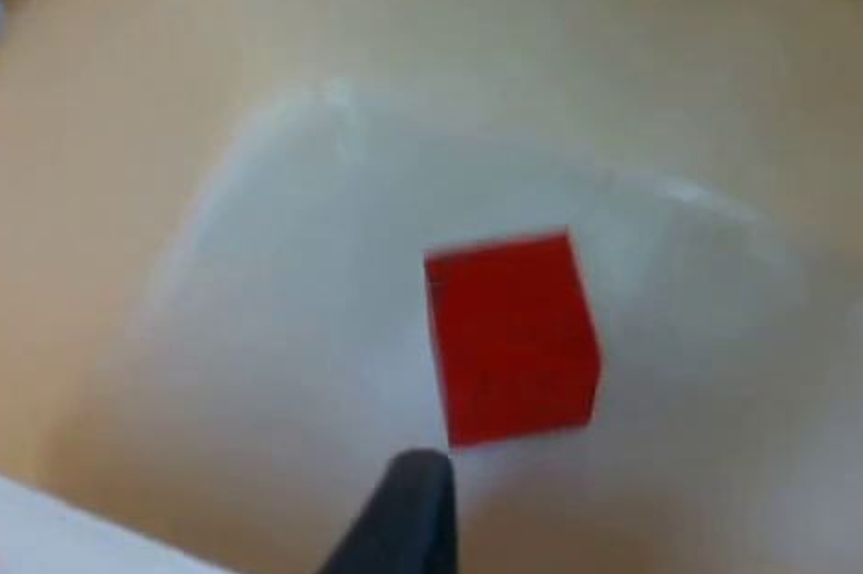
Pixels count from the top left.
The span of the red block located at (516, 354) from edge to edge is 4.9cm.
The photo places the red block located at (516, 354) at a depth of 34.6cm.
